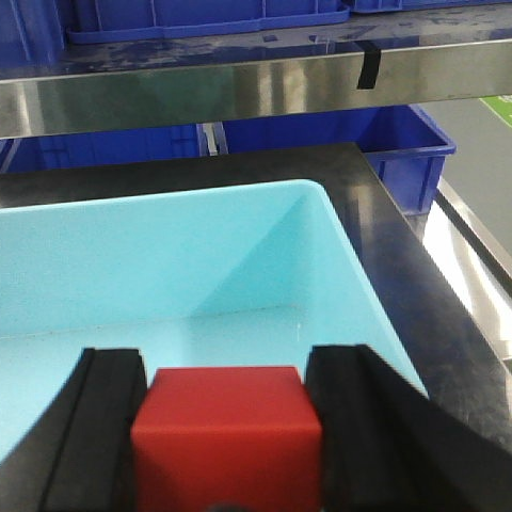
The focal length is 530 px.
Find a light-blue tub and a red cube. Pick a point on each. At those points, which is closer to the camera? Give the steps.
Light-blue tub: at (234, 274), depth ≈ 36.8 cm
Red cube: at (221, 434), depth ≈ 9.2 cm
Compare the depths: 9.2 < 36.8
Closer to the camera: red cube
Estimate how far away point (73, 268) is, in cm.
34.9
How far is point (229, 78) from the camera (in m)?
0.528
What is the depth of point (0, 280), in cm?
34.7
